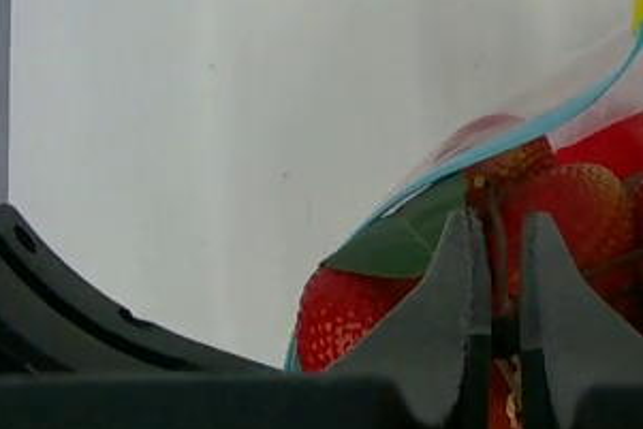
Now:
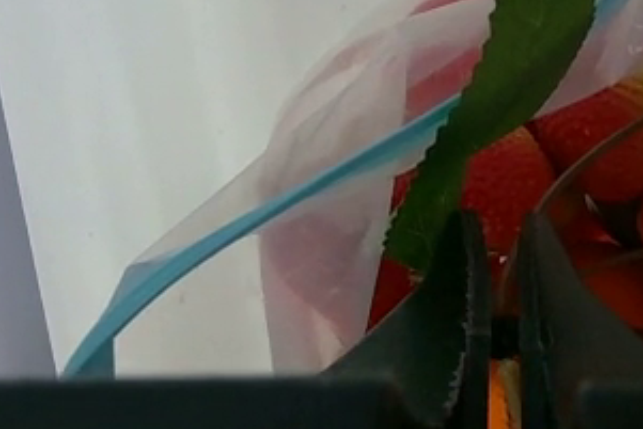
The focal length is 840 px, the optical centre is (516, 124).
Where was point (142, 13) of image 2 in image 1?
[176, 232]
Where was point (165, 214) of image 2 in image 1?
hidden
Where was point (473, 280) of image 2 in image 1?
on the gripper
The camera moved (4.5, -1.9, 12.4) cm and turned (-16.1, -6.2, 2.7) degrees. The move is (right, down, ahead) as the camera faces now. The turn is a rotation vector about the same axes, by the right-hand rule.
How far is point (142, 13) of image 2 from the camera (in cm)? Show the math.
Match in image 1: (176, 232)
Lens distortion: small
Corrected for the turn = (176, 232) rotated by (16.1, 6.2, -2.7) degrees = (278, 8)
Parallax in x = 278 − 142 = 136 px
Pixels from centre = 278 − 516 = -238 px
Depth = (focal length × move right − pixels from centre × move ahead) / parallax = (840 × 4.5 − (-238) × 12.4) / 136 = (3780 − (-2951.2)) / 136 = 6731.2 / 136 = 49.5 cm
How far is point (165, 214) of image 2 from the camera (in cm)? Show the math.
Match in image 1: hidden, so can't triangulate
Depth by eye ≈ 52.0 cm
